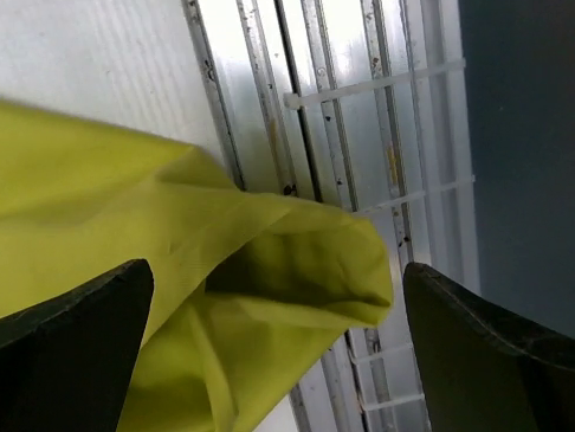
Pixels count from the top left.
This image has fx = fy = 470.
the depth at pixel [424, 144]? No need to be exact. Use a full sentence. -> The camera is separated from pixel [424, 144] by 26 centimeters.
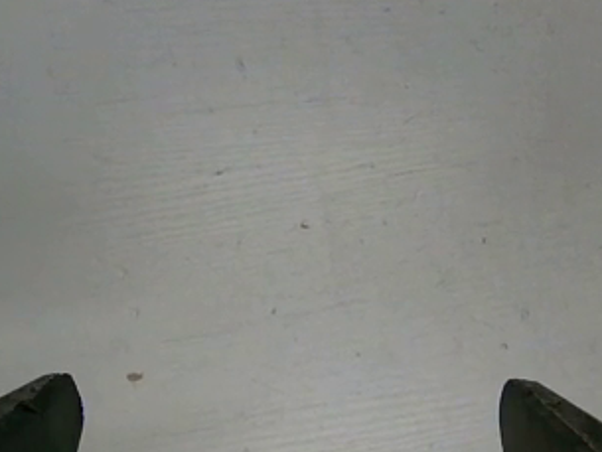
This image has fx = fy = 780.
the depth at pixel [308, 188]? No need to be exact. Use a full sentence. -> The camera is separated from pixel [308, 188] by 38 centimeters.
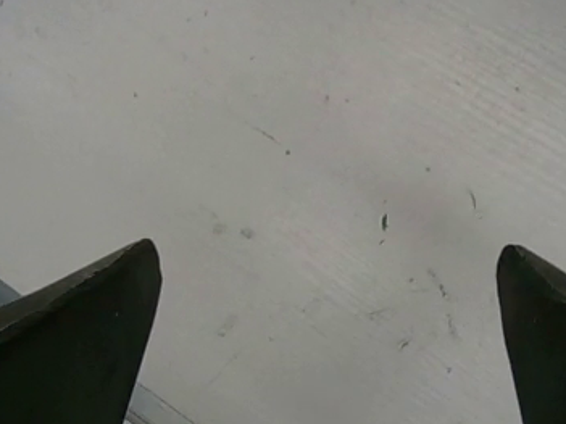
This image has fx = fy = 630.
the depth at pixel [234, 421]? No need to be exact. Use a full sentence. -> The camera is separated from pixel [234, 421] by 35 centimeters.
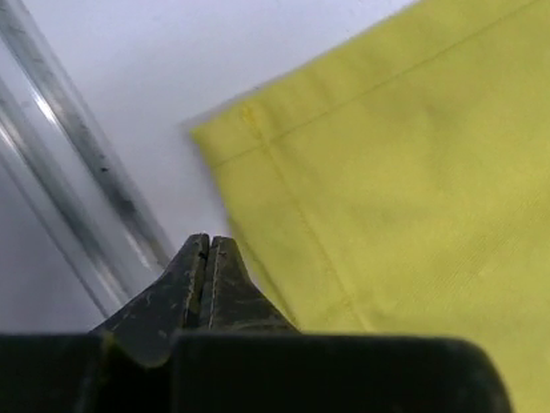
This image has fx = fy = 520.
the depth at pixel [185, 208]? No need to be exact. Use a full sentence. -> The camera is separated from pixel [185, 208] by 17 centimeters.
